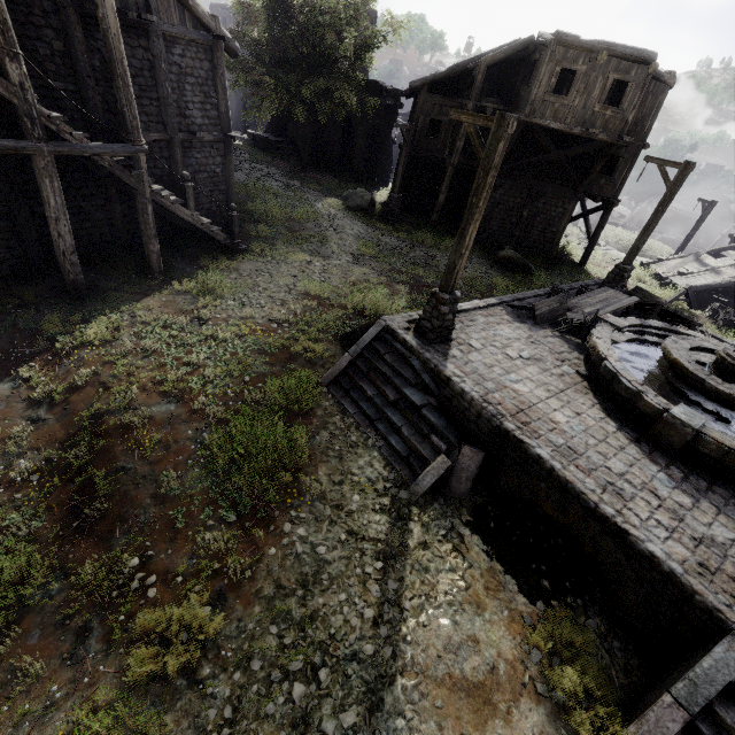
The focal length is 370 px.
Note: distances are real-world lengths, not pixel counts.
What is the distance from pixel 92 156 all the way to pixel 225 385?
6886mm

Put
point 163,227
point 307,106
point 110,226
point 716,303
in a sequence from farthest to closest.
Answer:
1. point 307,106
2. point 716,303
3. point 163,227
4. point 110,226

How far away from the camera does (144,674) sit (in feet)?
14.5

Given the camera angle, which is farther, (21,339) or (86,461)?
(21,339)

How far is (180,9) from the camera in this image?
460 inches

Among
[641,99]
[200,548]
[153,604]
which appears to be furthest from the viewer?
[641,99]

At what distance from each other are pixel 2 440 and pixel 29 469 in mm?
930

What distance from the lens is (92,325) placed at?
973 centimetres

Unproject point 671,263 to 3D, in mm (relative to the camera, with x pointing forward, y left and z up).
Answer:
(24000, -19837, 6787)

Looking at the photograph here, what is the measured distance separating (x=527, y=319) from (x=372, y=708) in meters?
10.2

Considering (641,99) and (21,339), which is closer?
(21,339)

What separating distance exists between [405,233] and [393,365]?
14291mm

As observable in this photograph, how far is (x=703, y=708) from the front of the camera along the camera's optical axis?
471 centimetres

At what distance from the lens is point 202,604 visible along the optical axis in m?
5.20

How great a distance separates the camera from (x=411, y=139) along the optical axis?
866 inches

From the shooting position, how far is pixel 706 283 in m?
20.7

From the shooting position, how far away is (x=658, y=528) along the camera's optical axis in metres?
5.91

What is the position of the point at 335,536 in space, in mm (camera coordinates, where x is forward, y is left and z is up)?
(6387, 549, -2944)

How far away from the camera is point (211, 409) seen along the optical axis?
8039 millimetres

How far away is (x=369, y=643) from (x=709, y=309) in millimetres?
24570

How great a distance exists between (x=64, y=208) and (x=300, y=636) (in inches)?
437

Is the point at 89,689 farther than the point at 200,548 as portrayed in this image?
No

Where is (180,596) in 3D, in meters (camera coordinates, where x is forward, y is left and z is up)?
(5.29, 2.69, -3.30)
